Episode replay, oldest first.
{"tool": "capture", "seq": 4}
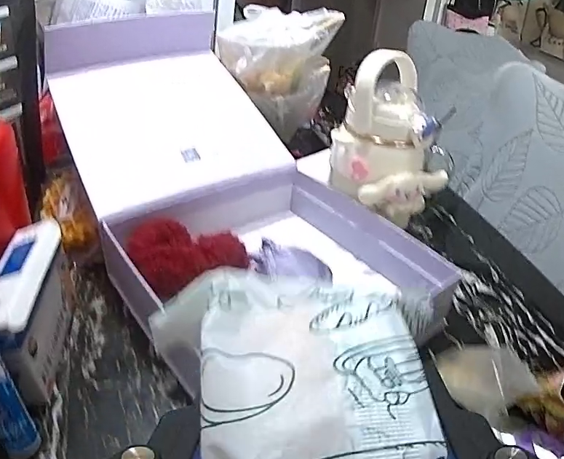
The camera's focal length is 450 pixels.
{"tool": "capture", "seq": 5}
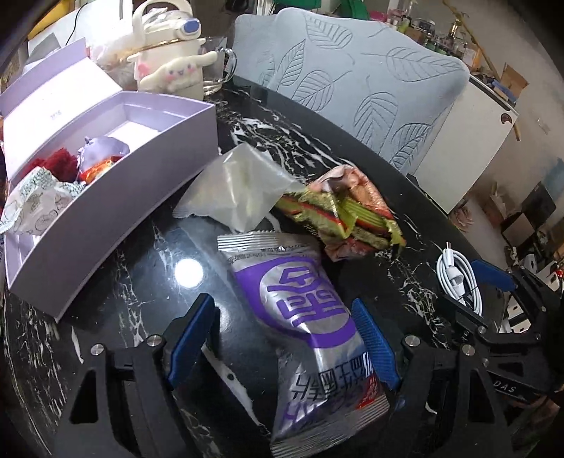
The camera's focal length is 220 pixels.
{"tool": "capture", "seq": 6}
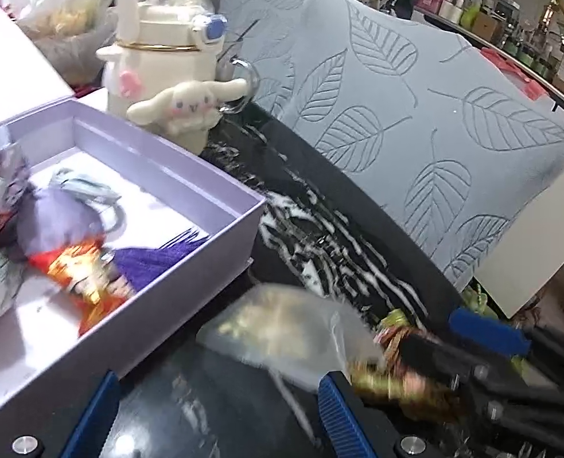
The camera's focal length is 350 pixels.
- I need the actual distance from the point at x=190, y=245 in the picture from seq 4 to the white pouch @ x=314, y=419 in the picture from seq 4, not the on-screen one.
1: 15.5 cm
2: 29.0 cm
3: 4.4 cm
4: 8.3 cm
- 2
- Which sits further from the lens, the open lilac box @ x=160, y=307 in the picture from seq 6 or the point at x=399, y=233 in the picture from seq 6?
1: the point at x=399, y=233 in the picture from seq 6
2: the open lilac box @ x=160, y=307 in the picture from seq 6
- 1
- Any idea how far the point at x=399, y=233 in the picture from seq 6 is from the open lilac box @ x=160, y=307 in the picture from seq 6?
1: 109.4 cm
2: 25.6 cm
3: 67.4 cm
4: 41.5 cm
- 2
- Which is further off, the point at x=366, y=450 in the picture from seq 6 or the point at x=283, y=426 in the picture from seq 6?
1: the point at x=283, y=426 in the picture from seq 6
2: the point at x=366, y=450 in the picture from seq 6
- 1
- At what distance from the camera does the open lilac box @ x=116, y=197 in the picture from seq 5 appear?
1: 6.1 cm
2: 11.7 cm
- 2
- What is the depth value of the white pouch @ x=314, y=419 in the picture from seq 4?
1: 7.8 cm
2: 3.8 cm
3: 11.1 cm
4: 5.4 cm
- 1
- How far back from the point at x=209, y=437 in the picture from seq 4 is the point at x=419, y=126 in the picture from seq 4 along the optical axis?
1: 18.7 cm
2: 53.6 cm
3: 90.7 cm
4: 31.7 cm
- 4
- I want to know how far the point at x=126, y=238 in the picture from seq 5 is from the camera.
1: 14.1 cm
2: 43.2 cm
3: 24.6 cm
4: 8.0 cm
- 1
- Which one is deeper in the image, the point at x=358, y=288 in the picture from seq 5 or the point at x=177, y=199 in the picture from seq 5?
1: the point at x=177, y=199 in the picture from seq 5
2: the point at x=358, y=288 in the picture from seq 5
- 1
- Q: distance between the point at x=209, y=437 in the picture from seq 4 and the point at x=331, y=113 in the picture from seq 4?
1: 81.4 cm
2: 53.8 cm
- 1
